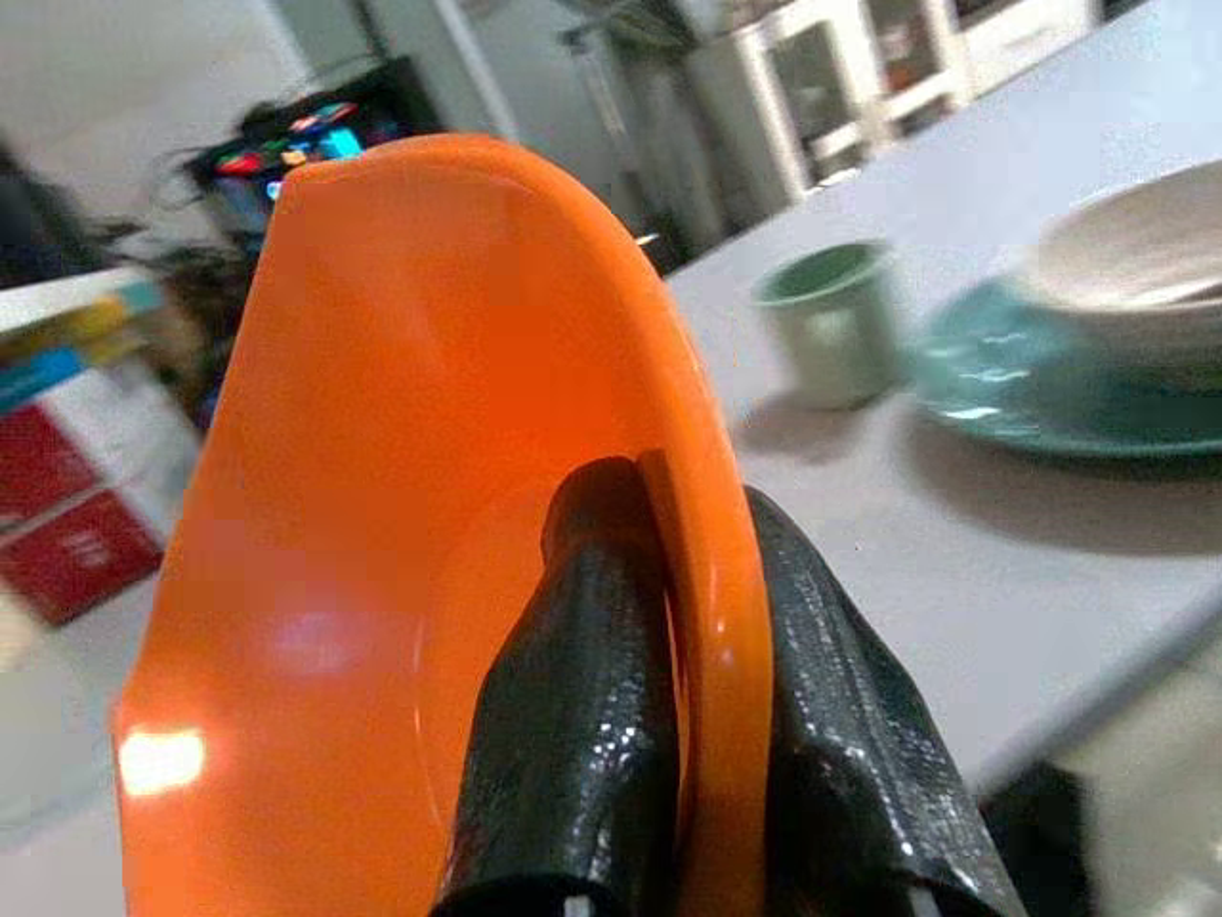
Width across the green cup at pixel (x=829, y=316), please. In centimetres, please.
6.8 cm
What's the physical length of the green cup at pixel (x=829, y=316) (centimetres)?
9.6 cm
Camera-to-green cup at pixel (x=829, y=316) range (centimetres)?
43.2 cm
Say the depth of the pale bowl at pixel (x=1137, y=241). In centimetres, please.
36.7 cm
